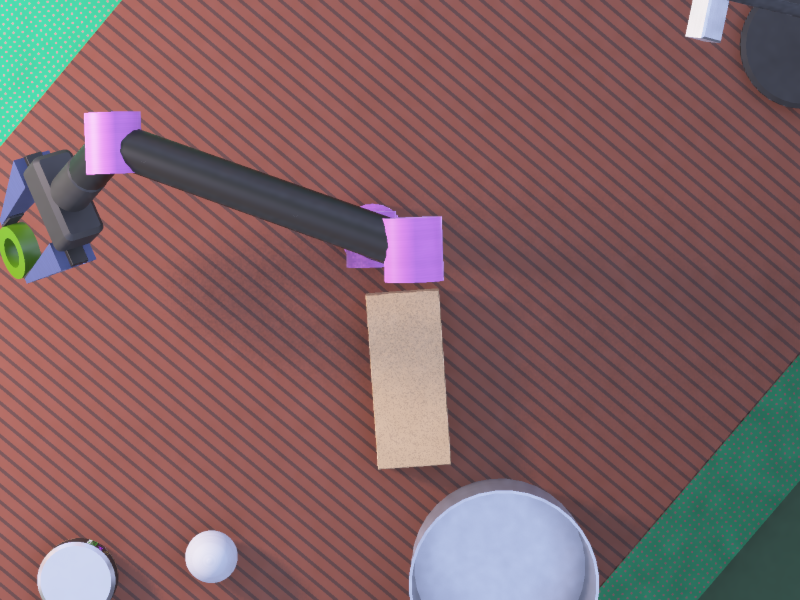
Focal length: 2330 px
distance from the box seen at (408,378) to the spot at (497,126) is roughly 0.29 meters
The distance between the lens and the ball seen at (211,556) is 2.50 meters.
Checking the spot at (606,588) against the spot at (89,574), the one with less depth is the spot at (89,574).
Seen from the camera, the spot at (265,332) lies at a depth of 2.54 meters.
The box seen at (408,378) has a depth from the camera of 2.51 meters.
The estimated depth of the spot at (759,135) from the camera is 2.53 meters.
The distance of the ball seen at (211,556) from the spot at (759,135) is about 0.75 meters.
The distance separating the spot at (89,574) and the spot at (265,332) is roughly 0.32 meters.
